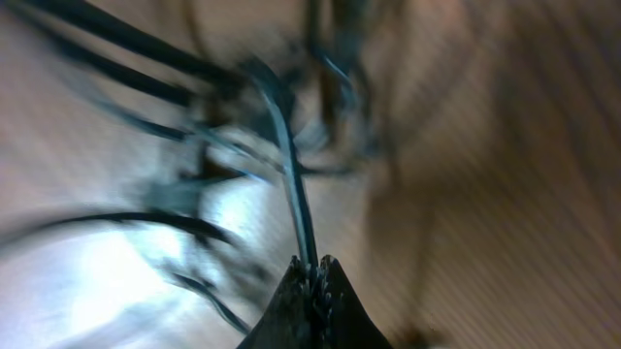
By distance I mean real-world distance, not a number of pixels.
**Say how far the spot at pixel (559,173) is from the spot at pixel (466,127). Reply in plain English.**
The distance of the spot at pixel (559,173) from the spot at pixel (466,127) is about 45 mm.

**Find the distance between the spot at pixel (18,30) and the camera. Reply in plain English.**
The spot at pixel (18,30) lies at roughly 159 mm from the camera.

**Between the spot at pixel (275,317) and the spot at pixel (578,329), what's closest to the camera? Reply in plain English.**
Between the spot at pixel (275,317) and the spot at pixel (578,329), the one more in the foreground is the spot at pixel (275,317).

**Guess how far the spot at pixel (29,222) is from the lens. Reply in plain English.**
The depth of the spot at pixel (29,222) is 170 mm.

**The spot at pixel (538,225) is how far from the camera? Reply in plain English.**
Seen from the camera, the spot at pixel (538,225) lies at a depth of 141 mm.

**Judging from the image, how far is the spot at pixel (538,225) from the spot at pixel (18,30)? Reply in plain English.**
The direct distance between the spot at pixel (538,225) and the spot at pixel (18,30) works out to 269 mm.

